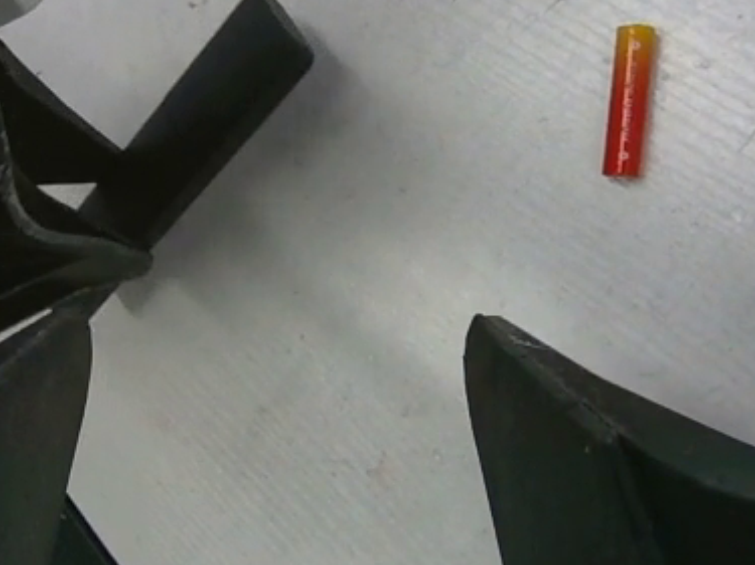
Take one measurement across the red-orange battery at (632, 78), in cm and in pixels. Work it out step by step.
True span ≈ 4.3 cm
Endpoints: (622, 178), (638, 24)
Apparent span = √((638 − 622)² + (178 − 24)²) = 155 px
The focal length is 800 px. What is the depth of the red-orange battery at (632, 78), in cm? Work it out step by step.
Distance from the camera = focal length × true span / apparent span = 800 × 4.3 / 155 = 22.2 cm
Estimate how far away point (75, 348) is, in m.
0.141
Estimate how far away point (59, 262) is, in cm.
25.8
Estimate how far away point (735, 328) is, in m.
0.212
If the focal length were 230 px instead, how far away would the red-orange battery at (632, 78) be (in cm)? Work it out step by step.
Distance from the camera = focal length × true span / apparent span = 230 × 4.3 / 155 = 6.4 cm
